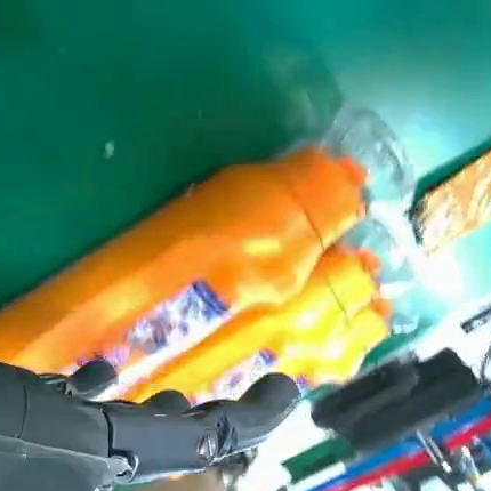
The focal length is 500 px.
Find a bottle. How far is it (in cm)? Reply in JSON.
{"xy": [216, 257], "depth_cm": 25.2}
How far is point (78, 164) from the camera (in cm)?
23.6
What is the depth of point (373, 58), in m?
0.252
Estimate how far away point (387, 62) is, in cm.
25.8
